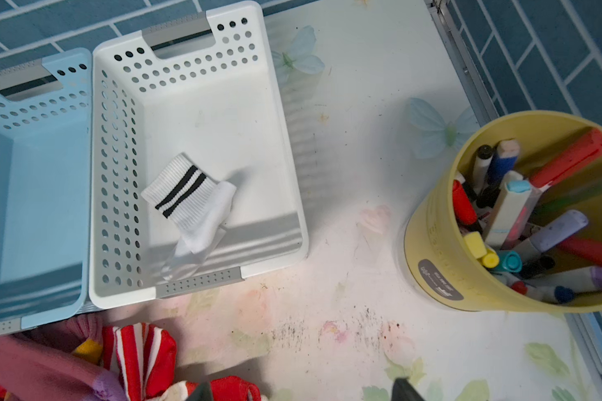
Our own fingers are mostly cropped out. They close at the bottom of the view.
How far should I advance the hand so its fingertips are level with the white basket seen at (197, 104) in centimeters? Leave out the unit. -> 37.1
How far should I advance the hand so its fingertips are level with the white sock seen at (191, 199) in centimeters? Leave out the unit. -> 26.6
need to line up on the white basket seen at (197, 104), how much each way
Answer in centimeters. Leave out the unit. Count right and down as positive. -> (-14.5, -6.5)
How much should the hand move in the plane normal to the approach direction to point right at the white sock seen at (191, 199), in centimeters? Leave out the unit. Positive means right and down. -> (-13.3, 3.3)
